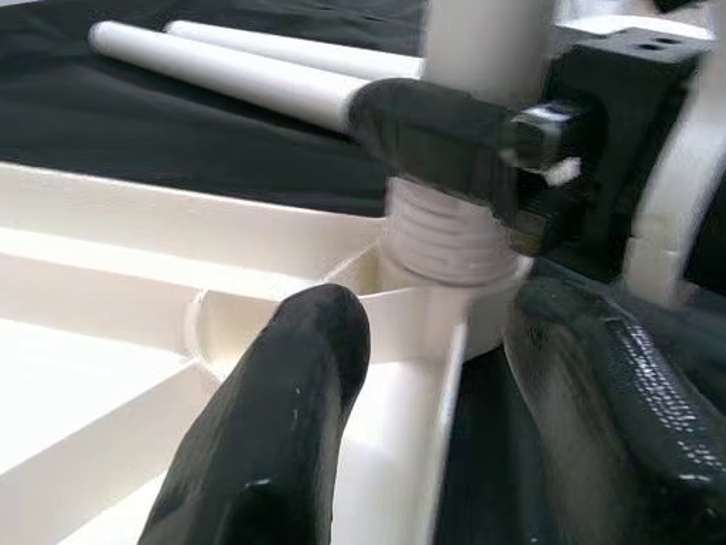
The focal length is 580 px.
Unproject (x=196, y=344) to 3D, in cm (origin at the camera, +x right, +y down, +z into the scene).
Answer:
(-5.2, 2.2, 18.1)

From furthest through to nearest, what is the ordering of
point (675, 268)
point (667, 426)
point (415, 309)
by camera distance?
point (415, 309), point (675, 268), point (667, 426)

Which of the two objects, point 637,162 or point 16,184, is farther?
point 16,184

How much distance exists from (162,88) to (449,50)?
1.050ft

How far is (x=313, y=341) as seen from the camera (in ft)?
0.252

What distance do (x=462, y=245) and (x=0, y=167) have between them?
0.201m

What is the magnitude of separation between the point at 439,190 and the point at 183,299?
9.5 cm

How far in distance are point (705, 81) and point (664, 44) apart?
24 mm

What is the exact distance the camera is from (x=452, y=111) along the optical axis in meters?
0.142

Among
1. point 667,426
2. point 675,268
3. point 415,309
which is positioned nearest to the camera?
point 667,426

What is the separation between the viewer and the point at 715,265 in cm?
11.6

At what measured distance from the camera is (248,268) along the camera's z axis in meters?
0.237

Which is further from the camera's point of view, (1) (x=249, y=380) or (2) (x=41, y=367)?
(2) (x=41, y=367)

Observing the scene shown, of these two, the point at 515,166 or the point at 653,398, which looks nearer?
the point at 653,398

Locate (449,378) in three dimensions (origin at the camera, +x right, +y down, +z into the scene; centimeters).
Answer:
(2.7, 3.3, 17.8)

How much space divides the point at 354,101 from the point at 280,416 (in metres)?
0.123

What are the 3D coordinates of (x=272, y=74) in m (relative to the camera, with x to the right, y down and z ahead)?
(-0.058, -0.125, 0.367)

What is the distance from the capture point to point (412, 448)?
17.1 cm

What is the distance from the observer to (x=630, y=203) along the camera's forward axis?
12.6cm

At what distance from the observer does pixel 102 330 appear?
0.210 metres

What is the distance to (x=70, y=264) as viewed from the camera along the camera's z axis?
0.206m

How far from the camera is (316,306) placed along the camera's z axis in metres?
0.089

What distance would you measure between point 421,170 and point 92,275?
4.88 inches
